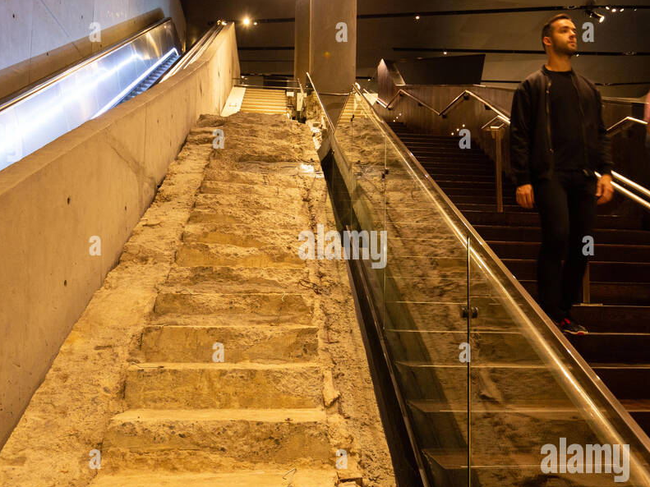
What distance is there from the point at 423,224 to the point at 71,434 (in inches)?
63.7

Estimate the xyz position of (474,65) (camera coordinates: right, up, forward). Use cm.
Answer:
(468, 552, 1844)

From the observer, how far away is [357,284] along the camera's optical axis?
3383 mm

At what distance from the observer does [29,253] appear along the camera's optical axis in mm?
2299

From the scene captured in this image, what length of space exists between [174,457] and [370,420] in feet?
2.52

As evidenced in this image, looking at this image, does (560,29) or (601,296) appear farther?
(601,296)

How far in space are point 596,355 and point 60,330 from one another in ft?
8.44

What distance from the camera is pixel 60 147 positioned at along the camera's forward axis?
9.00 ft

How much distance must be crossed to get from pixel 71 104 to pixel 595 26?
47.1 feet

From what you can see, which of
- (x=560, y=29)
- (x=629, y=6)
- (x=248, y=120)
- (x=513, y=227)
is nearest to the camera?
(x=560, y=29)

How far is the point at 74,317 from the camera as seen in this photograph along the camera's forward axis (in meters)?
2.76

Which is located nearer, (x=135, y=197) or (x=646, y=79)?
(x=135, y=197)

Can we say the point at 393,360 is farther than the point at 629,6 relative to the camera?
No

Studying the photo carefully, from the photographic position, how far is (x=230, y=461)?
2.11 meters

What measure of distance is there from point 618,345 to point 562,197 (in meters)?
0.85

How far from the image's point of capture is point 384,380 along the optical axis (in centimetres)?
258

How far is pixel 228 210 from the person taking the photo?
13.0ft

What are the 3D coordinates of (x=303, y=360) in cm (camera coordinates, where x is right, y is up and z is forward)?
(-10, -54, 265)

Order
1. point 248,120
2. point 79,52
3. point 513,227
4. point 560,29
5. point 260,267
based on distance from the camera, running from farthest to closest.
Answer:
1. point 79,52
2. point 248,120
3. point 513,227
4. point 260,267
5. point 560,29

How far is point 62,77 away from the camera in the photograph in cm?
570

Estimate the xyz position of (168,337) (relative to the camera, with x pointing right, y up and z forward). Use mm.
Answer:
(-715, -434, 2669)

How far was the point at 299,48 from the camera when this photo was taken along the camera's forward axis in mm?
17456

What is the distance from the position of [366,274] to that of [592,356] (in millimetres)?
1263
